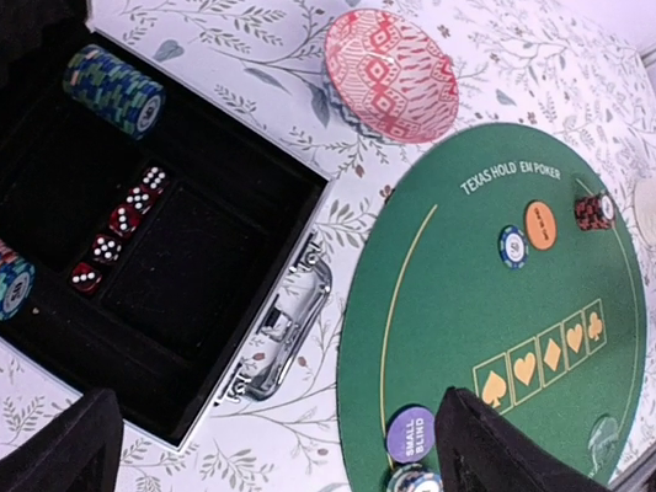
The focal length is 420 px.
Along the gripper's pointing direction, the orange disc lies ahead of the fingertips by 265 millimetres.
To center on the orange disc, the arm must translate right.
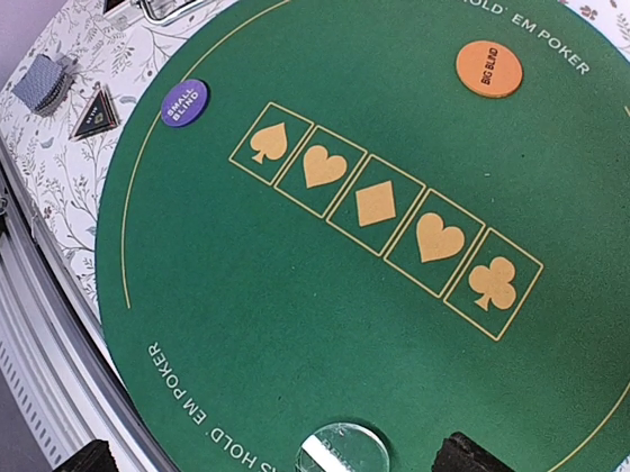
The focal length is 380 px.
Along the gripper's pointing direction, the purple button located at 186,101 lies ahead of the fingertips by 269 millimetres.
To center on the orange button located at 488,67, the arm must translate right.
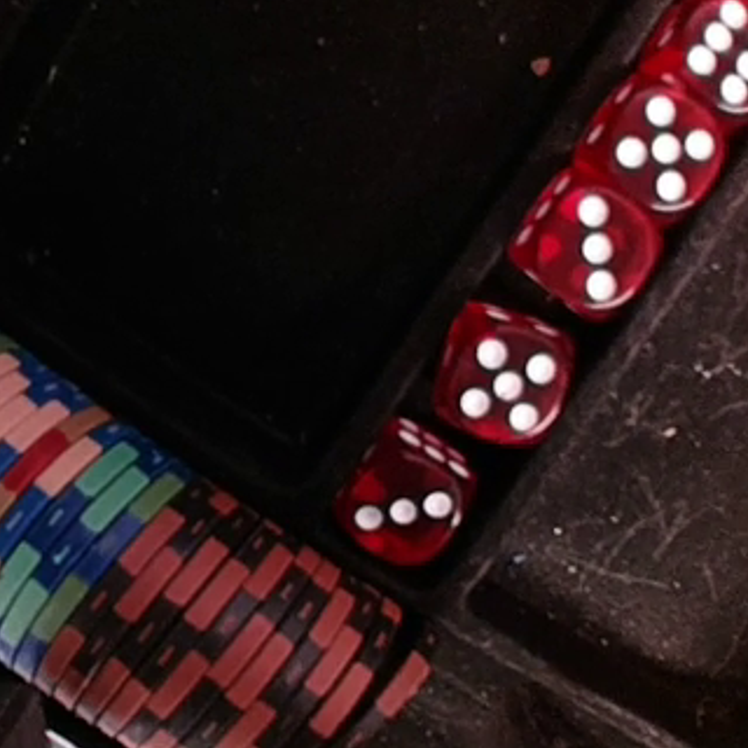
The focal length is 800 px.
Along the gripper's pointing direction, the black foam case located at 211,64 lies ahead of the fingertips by 58 millimetres.
